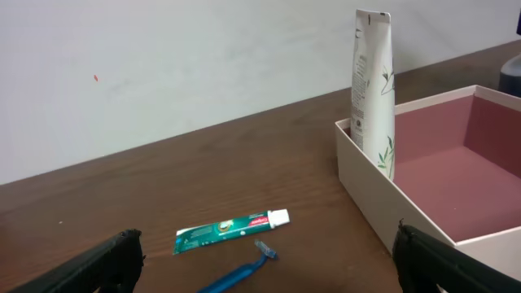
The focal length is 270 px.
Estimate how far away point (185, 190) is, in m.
0.42
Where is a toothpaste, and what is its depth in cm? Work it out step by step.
Position in the image: (194, 237)
Opposite edges: (175, 242), (287, 213)
Size in the image = √((287 - 175)² + (242 - 213)²) = 116 px
Real size ≈ 14.4 cm
Distance = focal length × real size / size in the image = 270 × 14.4 / 116 = 33.5 cm
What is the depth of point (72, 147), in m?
0.57
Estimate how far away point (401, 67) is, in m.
0.65
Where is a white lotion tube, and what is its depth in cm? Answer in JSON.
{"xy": [373, 72], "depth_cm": 23.5}
